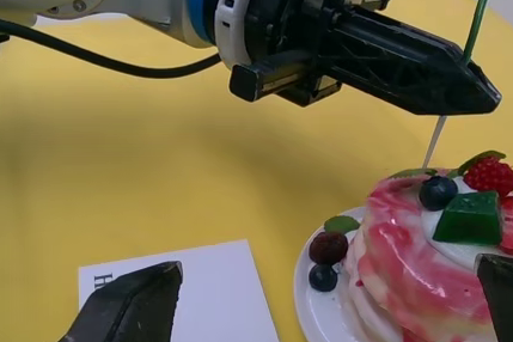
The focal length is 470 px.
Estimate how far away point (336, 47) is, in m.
0.195
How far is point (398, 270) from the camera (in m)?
0.173
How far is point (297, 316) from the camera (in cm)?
22.6
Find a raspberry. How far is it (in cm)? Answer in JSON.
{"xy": [487, 175], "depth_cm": 17.8}
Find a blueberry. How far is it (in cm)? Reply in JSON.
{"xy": [439, 189], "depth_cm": 17.7}
